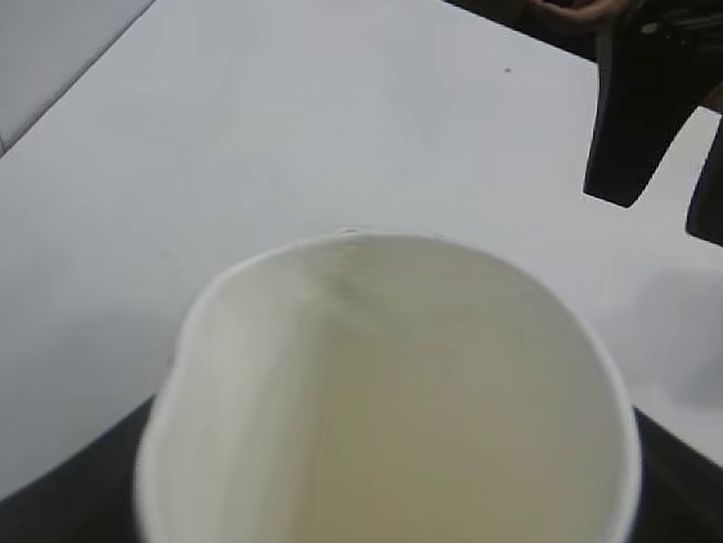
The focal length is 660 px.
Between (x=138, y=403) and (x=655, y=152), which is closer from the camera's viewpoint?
(x=655, y=152)

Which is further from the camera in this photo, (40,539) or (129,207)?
(129,207)

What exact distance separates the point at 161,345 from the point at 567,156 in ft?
1.250

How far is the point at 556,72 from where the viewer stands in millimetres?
647

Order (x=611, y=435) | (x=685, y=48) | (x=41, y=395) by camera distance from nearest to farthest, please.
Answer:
(x=611, y=435) → (x=685, y=48) → (x=41, y=395)

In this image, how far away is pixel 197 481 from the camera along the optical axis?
0.110 m

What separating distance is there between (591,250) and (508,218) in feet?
0.236

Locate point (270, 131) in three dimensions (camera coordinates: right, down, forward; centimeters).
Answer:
(-7.0, -10.9, 51.9)

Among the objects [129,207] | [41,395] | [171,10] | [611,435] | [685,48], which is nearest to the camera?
[611,435]

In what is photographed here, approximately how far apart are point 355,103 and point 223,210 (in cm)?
16.1

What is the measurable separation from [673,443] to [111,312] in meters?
0.373

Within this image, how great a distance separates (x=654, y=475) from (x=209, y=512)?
0.071 metres

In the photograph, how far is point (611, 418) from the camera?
3.89 inches

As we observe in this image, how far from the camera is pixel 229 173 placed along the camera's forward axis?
1.599ft

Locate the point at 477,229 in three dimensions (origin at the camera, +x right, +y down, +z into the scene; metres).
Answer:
(0.091, -0.033, 0.512)

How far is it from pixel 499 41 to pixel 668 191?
21.9 cm

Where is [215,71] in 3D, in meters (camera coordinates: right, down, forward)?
(-0.117, -0.161, 0.541)

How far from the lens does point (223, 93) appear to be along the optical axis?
1.737 ft

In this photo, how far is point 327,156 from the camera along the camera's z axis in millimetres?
517

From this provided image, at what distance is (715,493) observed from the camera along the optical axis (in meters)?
0.079

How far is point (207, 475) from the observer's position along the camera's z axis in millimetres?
114

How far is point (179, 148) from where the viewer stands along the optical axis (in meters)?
0.490

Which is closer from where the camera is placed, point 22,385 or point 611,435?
point 611,435
